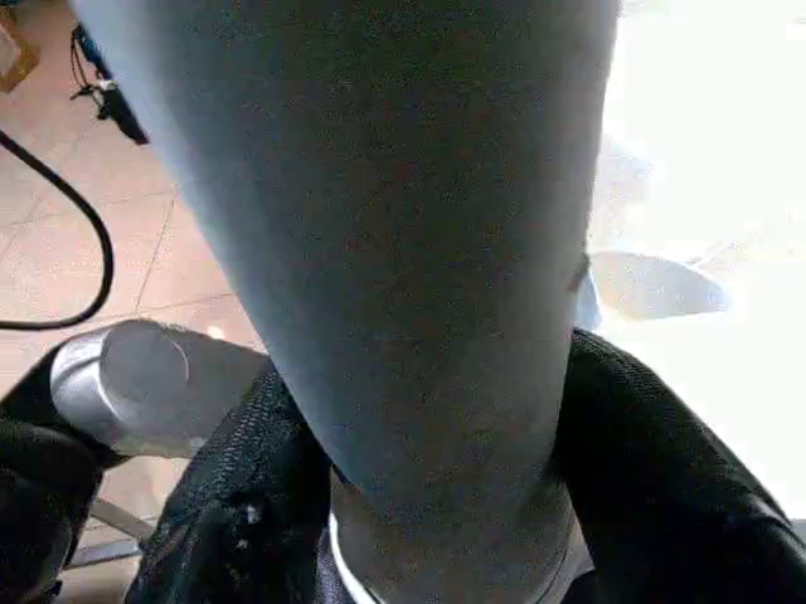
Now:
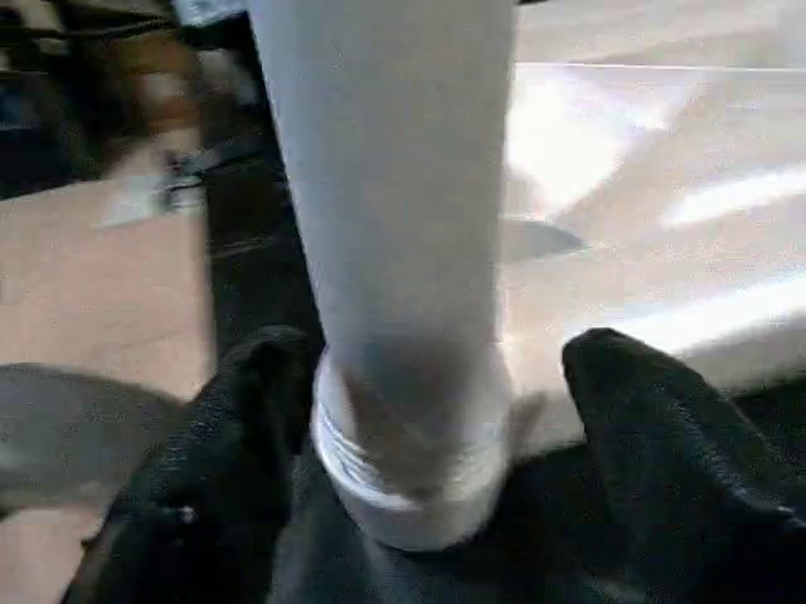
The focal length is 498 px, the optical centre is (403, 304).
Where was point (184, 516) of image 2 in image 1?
on the gripper
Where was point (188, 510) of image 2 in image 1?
on the gripper
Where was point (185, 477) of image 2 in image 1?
on the gripper
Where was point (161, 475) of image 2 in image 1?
on the gripper
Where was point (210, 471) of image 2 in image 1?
on the gripper
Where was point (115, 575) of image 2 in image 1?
on the gripper
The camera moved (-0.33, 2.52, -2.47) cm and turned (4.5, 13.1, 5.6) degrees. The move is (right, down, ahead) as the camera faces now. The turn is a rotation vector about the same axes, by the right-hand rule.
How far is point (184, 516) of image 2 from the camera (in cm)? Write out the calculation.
Same point in image 1: it moves with the camera, so can't triangulate
Depth ~ 5.9 cm
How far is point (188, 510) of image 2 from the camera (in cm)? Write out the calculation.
Same point in image 1: it moves with the camera, so can't triangulate
Depth ~ 5.9 cm
